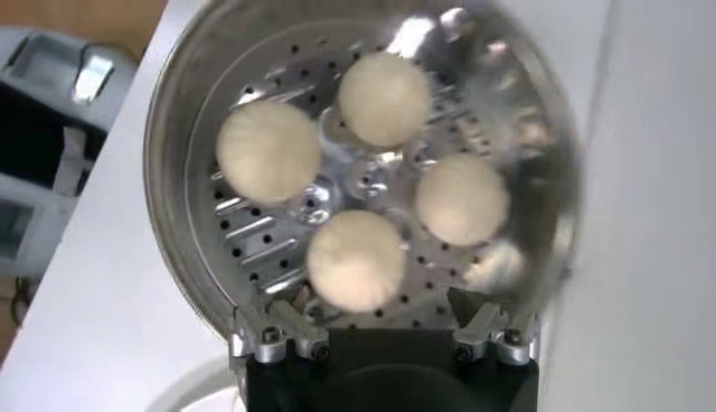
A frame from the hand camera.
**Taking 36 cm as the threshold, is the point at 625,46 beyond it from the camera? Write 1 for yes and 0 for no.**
1

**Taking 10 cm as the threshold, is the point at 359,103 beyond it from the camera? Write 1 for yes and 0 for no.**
1

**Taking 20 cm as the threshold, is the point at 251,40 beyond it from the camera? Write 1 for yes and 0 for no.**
1

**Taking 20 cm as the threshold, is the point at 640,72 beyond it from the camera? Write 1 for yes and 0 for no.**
1

